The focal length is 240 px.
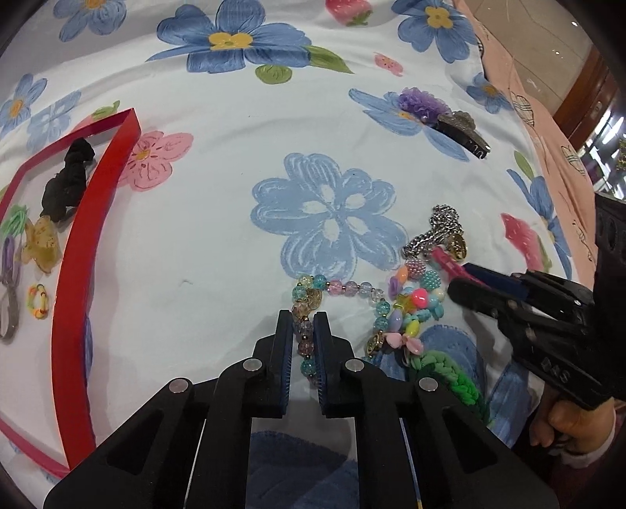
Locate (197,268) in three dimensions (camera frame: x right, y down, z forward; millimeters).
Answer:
(-59, 6, 127)

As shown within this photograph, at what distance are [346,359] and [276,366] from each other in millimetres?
26

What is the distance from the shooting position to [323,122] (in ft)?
0.671

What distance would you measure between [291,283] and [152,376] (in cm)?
9.3

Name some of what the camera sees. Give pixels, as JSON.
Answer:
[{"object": "glass-bead strand", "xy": [305, 327]}]

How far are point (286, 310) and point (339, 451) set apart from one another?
7.6 centimetres

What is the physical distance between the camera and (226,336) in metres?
0.113

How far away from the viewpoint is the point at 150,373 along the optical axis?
0.311 feet

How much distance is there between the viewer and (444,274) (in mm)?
152

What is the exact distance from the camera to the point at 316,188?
16.8cm

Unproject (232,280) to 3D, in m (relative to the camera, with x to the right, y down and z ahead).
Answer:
(-0.038, 0.012, 0.128)

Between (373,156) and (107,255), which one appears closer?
(107,255)

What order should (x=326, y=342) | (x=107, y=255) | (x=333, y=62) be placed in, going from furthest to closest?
(x=333, y=62)
(x=107, y=255)
(x=326, y=342)

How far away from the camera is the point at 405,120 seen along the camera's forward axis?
22.5cm

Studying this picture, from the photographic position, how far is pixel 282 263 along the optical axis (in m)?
0.139

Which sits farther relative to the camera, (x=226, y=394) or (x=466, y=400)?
(x=466, y=400)

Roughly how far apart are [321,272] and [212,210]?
80mm

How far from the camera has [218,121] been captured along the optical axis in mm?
186
